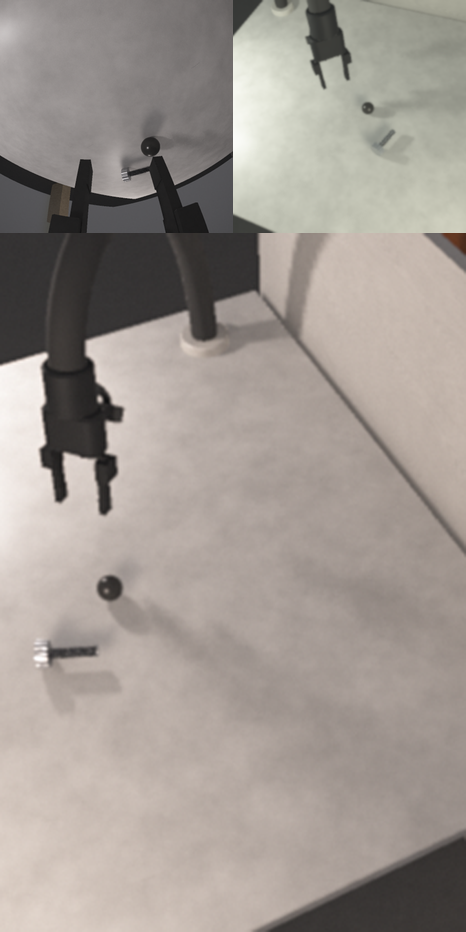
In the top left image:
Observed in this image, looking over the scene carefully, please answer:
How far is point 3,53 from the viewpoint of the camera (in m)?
0.101

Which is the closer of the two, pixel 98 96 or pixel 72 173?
pixel 98 96

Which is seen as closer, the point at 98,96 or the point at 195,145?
the point at 98,96

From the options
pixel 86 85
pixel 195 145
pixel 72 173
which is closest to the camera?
pixel 86 85

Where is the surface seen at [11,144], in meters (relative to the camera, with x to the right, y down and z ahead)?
(-0.274, 0.075, 0.231)

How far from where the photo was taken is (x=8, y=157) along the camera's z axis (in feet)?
0.898

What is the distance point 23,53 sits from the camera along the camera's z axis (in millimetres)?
111

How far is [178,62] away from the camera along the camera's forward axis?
140 mm

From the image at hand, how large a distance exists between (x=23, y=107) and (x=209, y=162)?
652mm

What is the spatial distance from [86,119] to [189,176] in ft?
1.874

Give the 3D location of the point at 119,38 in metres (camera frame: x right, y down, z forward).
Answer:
(0.005, -0.088, 0.118)

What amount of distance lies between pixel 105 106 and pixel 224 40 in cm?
22.2

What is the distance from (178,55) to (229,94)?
165 mm

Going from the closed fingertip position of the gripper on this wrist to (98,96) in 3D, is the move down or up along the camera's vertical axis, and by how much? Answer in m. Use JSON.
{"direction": "up", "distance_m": 0.077}

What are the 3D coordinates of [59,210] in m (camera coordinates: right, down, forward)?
(-1.008, 1.721, 1.593)

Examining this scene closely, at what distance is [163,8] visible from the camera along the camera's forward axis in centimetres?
9.5

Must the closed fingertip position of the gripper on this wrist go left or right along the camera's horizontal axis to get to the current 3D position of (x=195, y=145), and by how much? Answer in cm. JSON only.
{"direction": "right", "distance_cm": 21.1}

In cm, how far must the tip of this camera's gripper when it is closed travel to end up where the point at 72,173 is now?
28.1

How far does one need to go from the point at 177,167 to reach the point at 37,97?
0.447m

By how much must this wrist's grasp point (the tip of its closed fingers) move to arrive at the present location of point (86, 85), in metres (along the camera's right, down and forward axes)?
(-0.045, -0.090, 0.037)

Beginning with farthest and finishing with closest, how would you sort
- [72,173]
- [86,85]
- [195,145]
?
1. [72,173]
2. [195,145]
3. [86,85]

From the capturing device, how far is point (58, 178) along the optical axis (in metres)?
0.362

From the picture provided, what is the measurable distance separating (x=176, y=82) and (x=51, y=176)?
459mm

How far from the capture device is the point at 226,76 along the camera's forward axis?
15.2cm

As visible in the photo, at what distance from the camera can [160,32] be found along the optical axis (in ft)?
0.376

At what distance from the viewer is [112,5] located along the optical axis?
92mm
